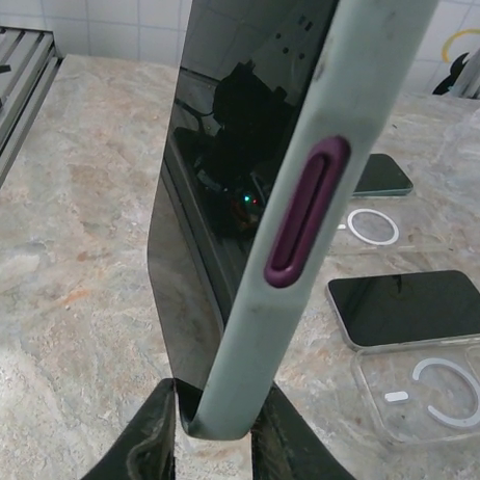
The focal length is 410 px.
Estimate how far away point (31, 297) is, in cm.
32.8
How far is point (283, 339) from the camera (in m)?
0.07
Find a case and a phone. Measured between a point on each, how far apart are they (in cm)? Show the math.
Case: at (445, 392), depth ≈ 31.5 cm
Phone: at (401, 309), depth ≈ 35.4 cm
Difference in the image plane ≈ 6.2 cm
Depth difference = 35.4 - 31.5 = 3.9 cm
Distance = √(difference in the image plane² + depth difference²) = √(6.2² + 3.9²) = 7.3 cm
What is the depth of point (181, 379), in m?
0.09
